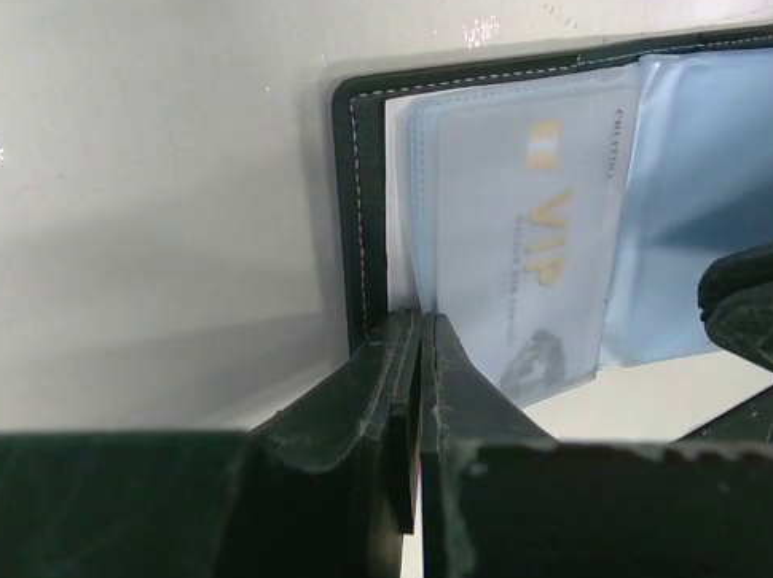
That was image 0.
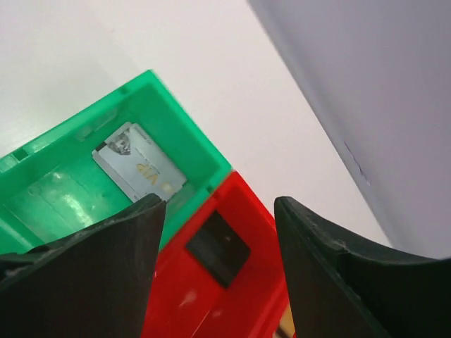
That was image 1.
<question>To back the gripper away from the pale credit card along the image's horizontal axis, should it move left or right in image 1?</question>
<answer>right</answer>
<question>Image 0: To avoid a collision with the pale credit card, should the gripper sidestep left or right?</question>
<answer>left</answer>
